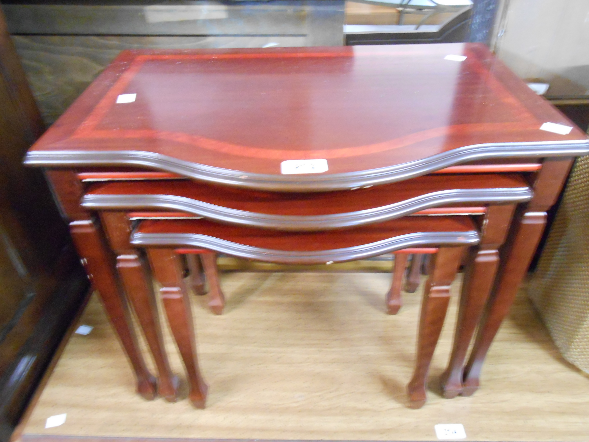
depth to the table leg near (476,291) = 1.083 m.
